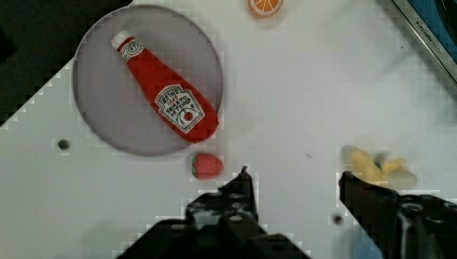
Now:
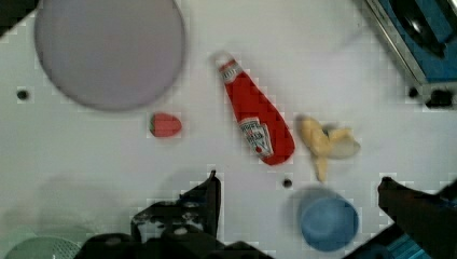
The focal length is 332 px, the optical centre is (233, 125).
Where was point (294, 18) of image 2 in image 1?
out of view
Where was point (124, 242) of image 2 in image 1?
on the gripper
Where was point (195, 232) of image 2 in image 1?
on the gripper
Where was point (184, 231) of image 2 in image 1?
on the gripper
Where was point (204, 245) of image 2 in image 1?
on the gripper
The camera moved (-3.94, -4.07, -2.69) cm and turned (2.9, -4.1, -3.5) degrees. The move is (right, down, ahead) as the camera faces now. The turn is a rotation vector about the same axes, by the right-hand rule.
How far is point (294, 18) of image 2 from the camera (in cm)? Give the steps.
Same point in image 1: out of view, so can't triangulate
Estimated depth ≈ 55.7 cm
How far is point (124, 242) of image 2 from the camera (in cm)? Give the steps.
Same point in image 1: it moves with the camera, so can't triangulate
Estimated depth ≈ 9.5 cm
